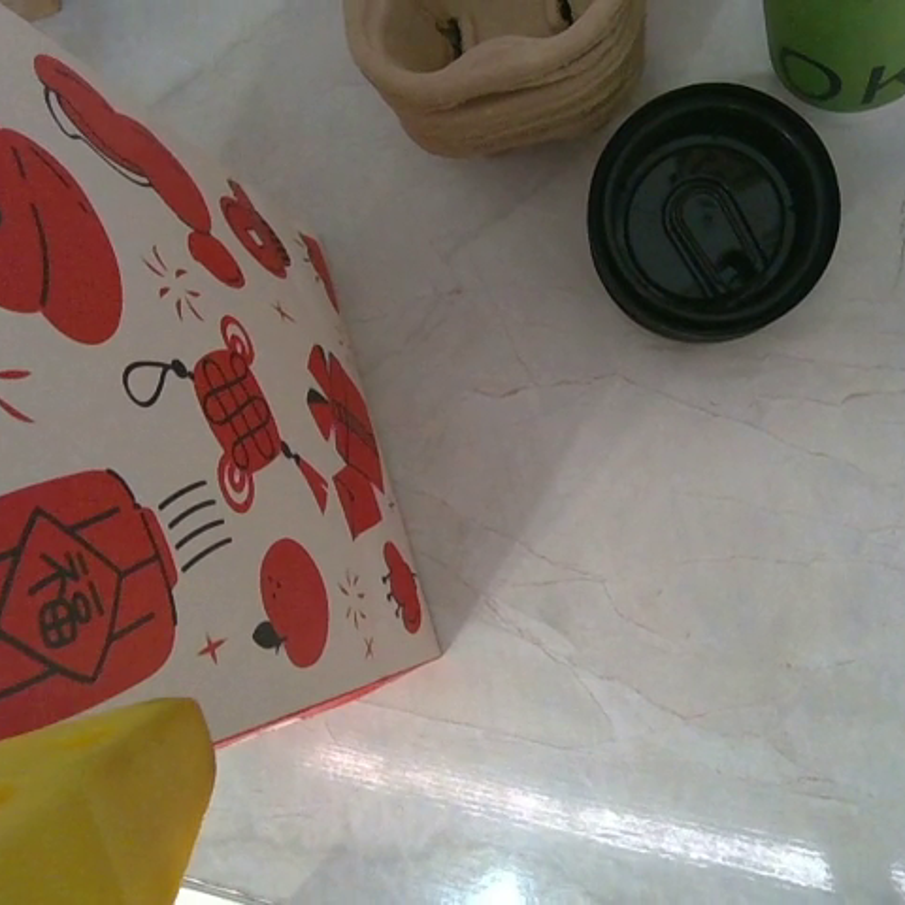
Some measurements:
pre-approach end effector alignment for the black lid (m; use signs: + is left and down) ... (-0.056, -0.039)
the black lid depth estimate (m) ... 0.283
